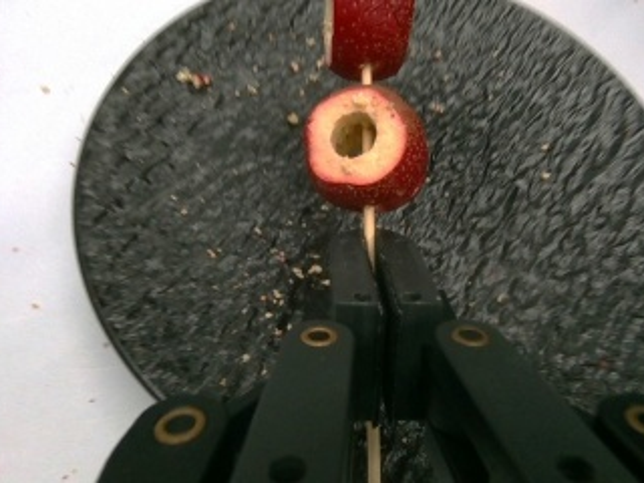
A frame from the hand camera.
3D distance between pixel (226,53) and pixel (159,141)	50 millimeters
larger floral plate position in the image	no larger floral plate in view
